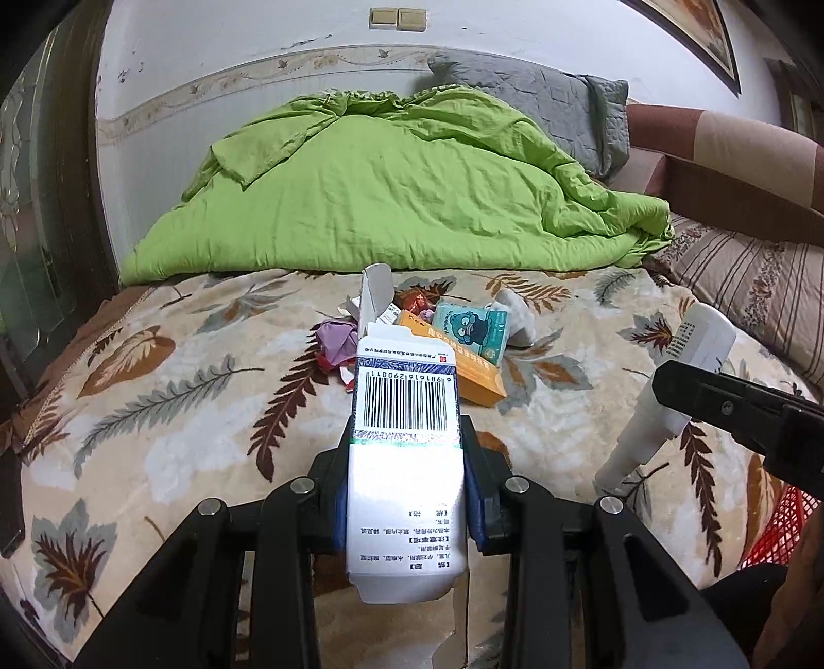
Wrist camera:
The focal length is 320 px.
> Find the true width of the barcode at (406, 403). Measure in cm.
1.7 cm
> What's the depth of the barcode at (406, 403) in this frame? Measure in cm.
9.6 cm
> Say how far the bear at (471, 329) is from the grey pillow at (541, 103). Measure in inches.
32.5 in
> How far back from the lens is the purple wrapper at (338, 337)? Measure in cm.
27.7 cm
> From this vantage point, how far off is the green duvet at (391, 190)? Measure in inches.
22.2 in
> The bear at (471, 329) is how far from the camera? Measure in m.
0.299 m
